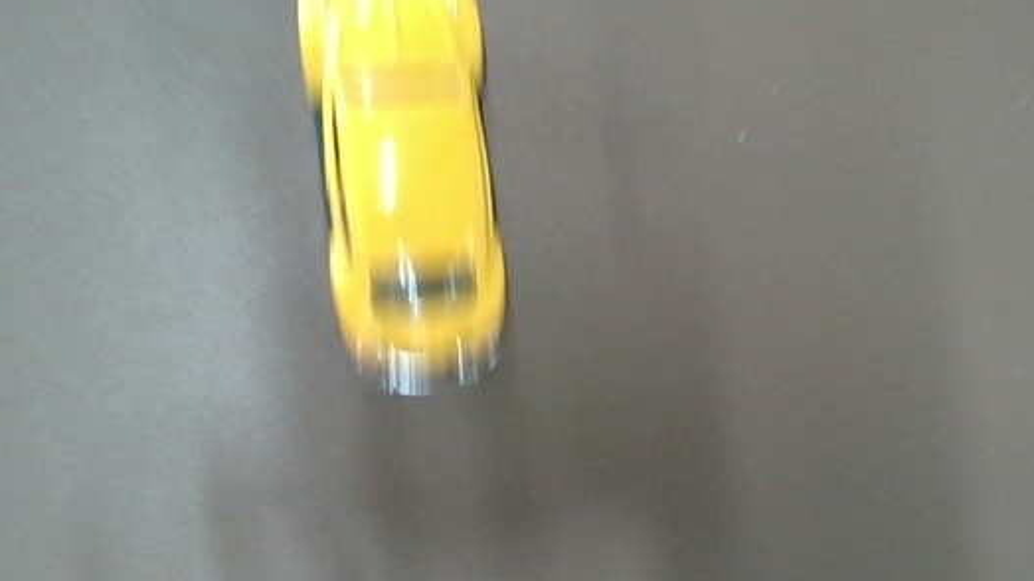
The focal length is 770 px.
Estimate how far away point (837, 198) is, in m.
0.25
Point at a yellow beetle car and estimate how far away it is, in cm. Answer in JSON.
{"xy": [388, 22], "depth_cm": 17.4}
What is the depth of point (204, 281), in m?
0.21
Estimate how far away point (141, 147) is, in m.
0.20
